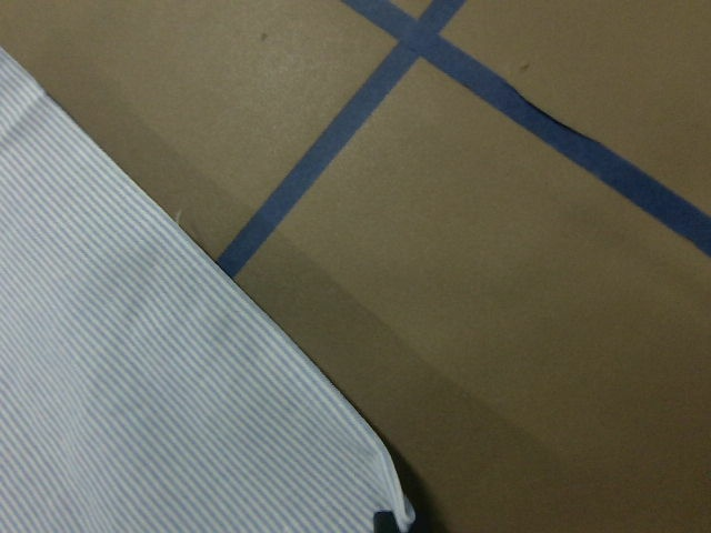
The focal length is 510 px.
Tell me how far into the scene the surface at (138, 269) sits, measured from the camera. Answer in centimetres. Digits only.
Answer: 18.8
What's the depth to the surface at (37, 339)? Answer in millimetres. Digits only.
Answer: 198
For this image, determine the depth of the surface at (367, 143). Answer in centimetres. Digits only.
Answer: 18.4
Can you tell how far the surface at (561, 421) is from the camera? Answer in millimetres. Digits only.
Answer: 155
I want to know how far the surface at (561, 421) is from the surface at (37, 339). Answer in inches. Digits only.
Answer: 7.5
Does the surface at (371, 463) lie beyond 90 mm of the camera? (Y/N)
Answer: Y.
